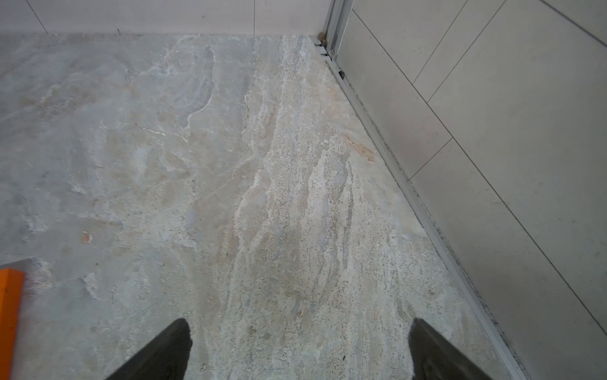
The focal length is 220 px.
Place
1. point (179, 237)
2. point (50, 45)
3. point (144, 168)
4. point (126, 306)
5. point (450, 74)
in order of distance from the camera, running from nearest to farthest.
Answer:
point (126, 306) → point (179, 237) → point (144, 168) → point (450, 74) → point (50, 45)

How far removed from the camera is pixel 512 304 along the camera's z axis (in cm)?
25.1

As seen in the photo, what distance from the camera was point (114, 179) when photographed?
8.98 inches

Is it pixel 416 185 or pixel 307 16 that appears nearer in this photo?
pixel 416 185

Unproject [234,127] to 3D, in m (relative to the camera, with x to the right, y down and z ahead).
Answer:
(-0.093, -0.077, 0.299)

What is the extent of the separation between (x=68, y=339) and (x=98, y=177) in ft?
0.462

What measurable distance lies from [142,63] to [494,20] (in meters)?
0.426

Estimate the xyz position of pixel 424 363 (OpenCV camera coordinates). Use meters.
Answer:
(0.044, 0.059, 0.080)

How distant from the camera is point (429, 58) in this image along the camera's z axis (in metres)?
0.281

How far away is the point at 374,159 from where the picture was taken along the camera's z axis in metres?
0.326

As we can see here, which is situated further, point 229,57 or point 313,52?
point 313,52

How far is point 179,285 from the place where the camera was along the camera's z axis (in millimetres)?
191

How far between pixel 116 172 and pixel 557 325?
47.1 centimetres

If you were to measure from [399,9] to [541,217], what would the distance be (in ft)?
0.895

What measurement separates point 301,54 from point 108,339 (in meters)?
0.456

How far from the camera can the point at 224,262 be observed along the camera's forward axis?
0.689 ft

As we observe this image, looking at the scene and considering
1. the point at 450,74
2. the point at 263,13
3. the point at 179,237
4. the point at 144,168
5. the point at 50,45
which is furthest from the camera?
the point at 263,13

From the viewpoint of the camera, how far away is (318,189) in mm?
277

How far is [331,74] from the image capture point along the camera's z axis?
1.357 feet

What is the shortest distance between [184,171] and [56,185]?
0.386 ft

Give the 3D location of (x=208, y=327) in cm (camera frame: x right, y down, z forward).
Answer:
(-8.1, 10.8, 18.0)

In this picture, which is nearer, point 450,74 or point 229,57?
point 450,74

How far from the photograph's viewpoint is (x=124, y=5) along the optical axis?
33.2 centimetres
